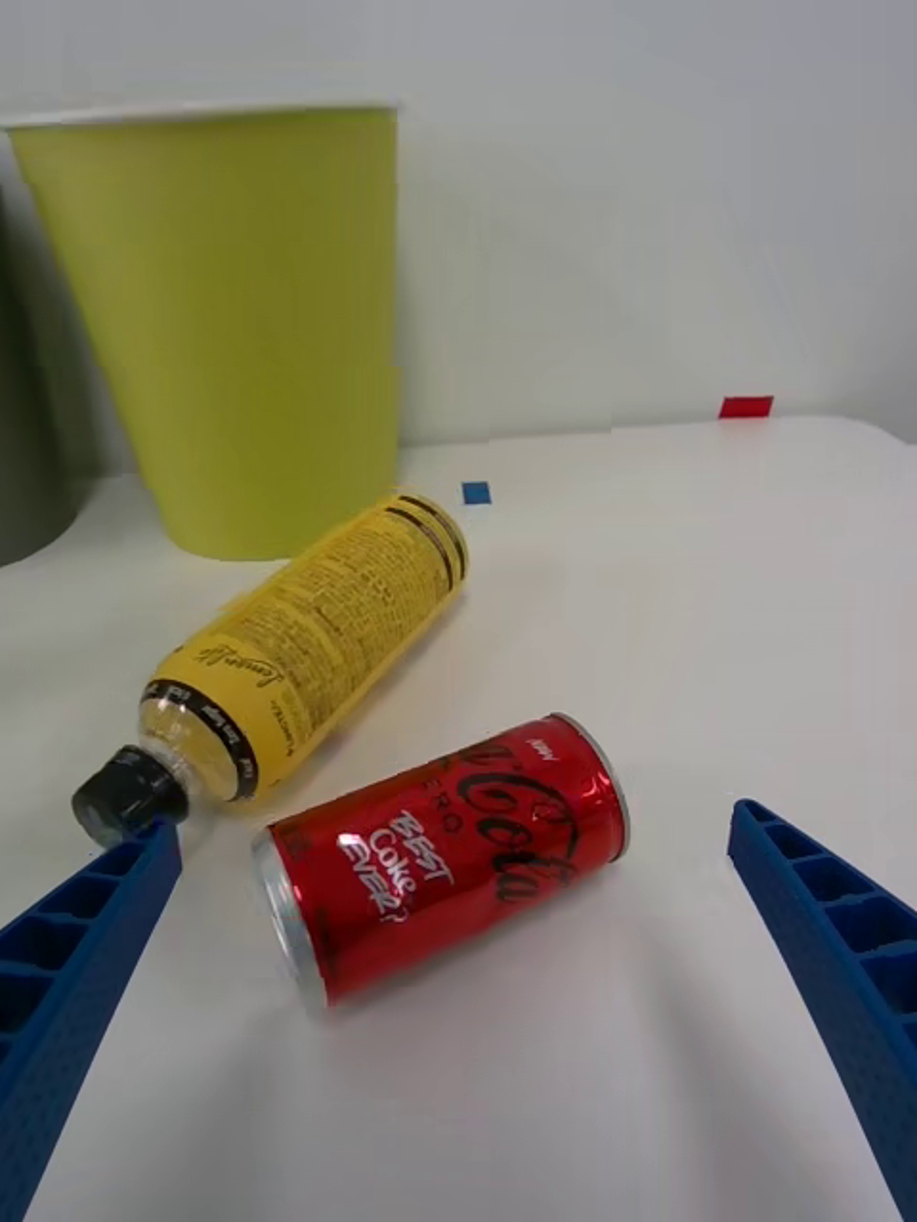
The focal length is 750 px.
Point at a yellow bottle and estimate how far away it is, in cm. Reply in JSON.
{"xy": [239, 707], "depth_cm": 25.4}
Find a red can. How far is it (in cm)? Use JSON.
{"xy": [362, 888], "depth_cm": 19.7}
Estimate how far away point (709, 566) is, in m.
0.424
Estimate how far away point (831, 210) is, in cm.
53.5
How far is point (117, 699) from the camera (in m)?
0.347
